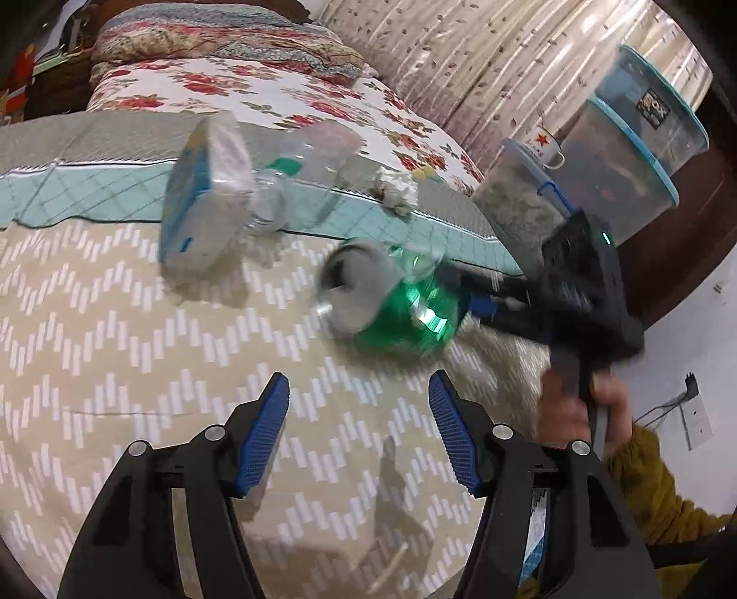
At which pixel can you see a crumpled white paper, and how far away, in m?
[395,189], 0.300 m

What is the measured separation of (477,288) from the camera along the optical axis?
0.177 meters

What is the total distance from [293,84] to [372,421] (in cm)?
111.8

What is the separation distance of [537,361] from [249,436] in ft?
1.215

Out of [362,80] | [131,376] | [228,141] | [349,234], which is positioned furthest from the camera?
[362,80]

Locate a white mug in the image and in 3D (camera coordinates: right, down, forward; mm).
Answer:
(547, 143), at (461, -413, 492)

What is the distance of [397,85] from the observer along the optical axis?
4.120 ft

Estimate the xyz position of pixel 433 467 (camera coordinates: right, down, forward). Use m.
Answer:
(0.047, 0.102, 0.159)

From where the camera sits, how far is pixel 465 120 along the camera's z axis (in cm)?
111.9

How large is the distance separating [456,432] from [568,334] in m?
0.156

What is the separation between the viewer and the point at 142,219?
142 millimetres

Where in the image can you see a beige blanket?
(115, 346)

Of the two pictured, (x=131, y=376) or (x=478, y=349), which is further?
(x=478, y=349)

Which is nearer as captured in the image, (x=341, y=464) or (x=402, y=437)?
(x=341, y=464)

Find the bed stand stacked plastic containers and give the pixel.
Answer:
(621, 152)

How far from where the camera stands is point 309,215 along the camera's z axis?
238 mm

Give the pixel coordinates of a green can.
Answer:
(392, 300)

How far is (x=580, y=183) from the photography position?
0.508m

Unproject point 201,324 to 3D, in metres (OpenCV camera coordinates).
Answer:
(-0.085, 0.007, 0.134)

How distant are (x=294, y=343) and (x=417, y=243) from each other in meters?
0.208

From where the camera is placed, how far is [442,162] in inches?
36.46

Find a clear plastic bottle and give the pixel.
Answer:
(300, 184)

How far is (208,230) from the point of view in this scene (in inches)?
4.66
